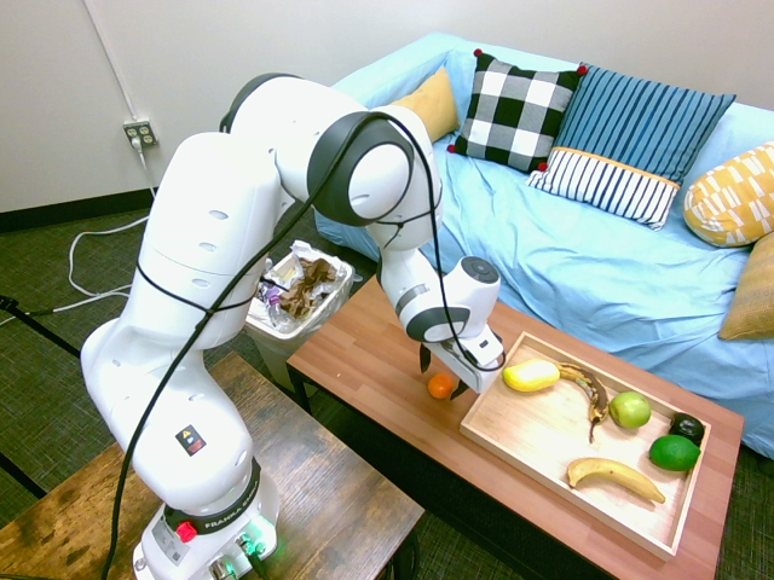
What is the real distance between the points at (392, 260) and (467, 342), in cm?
21.1
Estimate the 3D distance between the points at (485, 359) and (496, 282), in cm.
15.6
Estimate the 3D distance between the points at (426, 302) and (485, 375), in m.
0.210
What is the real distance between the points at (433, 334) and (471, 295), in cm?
8.8
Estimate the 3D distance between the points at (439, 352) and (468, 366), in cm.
7.4
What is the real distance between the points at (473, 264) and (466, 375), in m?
0.249
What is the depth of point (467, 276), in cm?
79.7
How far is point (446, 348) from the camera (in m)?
0.961
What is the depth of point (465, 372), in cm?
95.0
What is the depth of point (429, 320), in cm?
78.2
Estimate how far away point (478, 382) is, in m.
0.930
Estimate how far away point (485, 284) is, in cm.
79.5
